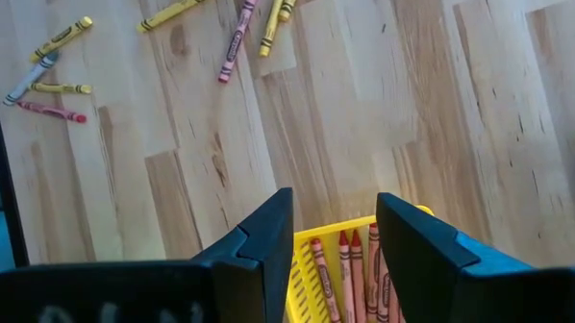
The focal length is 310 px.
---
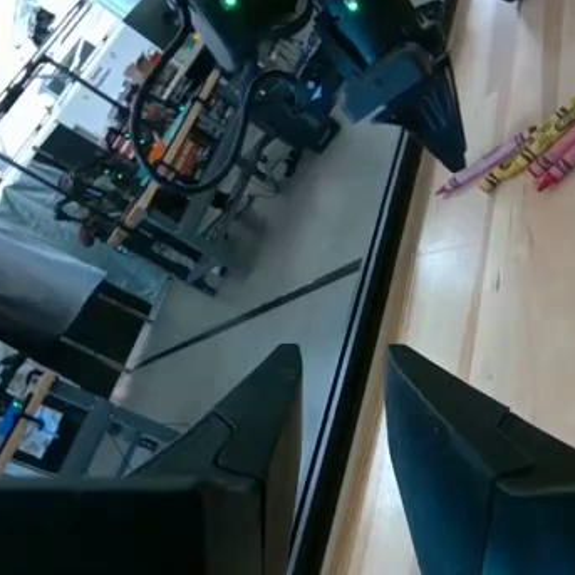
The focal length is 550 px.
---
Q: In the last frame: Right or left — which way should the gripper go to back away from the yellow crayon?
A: left
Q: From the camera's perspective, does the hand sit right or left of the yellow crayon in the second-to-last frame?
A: right
